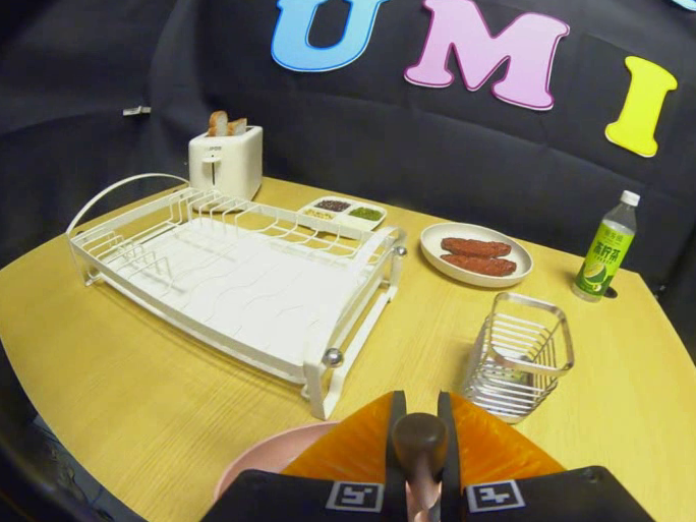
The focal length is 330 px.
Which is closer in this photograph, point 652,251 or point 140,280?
point 140,280

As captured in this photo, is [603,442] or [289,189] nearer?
[603,442]

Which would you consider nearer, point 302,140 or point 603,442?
point 603,442

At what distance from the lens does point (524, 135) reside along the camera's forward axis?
61.7cm

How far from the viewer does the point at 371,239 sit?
302 millimetres

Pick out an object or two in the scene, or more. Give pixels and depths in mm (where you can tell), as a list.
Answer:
- spoon [419, 446]
- green bottle [606, 247]: 397 mm
- white dish rack [239, 283]: 419 mm
- wire basket [517, 354]
- wooden table [131, 390]
- pink plate [265, 463]

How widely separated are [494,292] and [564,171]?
17.19 inches

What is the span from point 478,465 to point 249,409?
23.7 cm

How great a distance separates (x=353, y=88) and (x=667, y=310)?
113.3 centimetres

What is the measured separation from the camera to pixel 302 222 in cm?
47.6

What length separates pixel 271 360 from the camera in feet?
0.827

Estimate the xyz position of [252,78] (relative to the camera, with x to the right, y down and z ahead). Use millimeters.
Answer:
(-290, -549, 749)

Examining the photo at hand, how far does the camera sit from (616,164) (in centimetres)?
56.5

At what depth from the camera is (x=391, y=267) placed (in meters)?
0.425

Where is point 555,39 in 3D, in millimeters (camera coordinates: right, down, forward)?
(415, -582, 471)

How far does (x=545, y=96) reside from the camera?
0.553m

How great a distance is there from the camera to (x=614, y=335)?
0.360 m

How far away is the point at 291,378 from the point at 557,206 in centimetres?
72.1
